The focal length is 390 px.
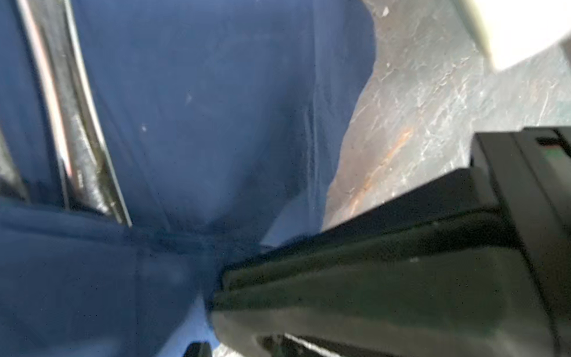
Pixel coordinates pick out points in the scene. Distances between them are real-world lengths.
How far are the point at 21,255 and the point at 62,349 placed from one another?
2.3 cm

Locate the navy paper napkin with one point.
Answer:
(187, 17)

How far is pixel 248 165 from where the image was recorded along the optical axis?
120 mm

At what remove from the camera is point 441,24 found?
0.20 meters

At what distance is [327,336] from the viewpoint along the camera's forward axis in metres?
0.10

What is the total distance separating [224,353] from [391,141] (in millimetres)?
111

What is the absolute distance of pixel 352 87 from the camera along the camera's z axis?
156 millimetres

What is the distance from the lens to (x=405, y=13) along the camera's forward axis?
0.17 m

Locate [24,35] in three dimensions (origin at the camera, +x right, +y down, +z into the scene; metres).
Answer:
(-0.053, -0.027, 0.072)

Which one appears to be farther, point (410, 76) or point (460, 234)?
point (410, 76)

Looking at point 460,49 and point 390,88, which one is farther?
point 460,49

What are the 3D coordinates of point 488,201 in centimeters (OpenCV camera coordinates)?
(4.7, 0.4, 9.9)

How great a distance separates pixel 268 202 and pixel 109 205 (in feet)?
0.17

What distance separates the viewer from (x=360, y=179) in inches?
6.80

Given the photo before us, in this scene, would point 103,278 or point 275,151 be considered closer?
point 103,278

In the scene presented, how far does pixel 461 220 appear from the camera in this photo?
3.89 inches

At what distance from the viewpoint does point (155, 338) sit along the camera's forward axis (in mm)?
105

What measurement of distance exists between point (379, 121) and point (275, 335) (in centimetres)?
10.2
